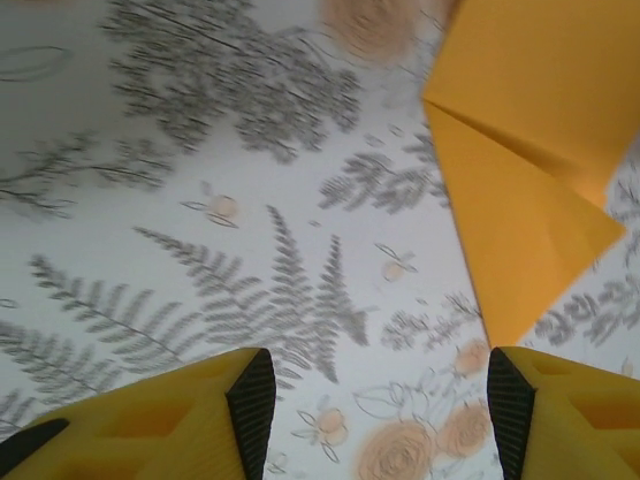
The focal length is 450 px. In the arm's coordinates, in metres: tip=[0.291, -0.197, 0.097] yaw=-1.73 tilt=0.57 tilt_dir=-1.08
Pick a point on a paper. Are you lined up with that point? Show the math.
Paper: pixel (577, 18)
Going straight down, the gripper lands at: (277, 275)
Error right in the image ≈ 0.122 m
Error up in the image ≈ 0.099 m
Image right, in the arm's axes = (cos(yaw), sin(yaw)) = (cos(-1.73), sin(-1.73)) = (-0.159, -0.987)
Image up, in the arm's axes = (-sin(yaw), cos(yaw)) = (0.987, -0.159)
Move = error right * image right + error up * image up = 0.122 * (-0.159, -0.987) + 0.099 * (0.987, -0.159) = (0.078, -0.136) m
New position = tip + move = (0.291, -0.197) + (0.078, -0.136) = (0.369, -0.333) m
Distance to move = sqrt(0.078^2 + (-0.136)^2) = 0.157 m
Lined up (within 0.02 m)? 0.157 >= 0.02, so no
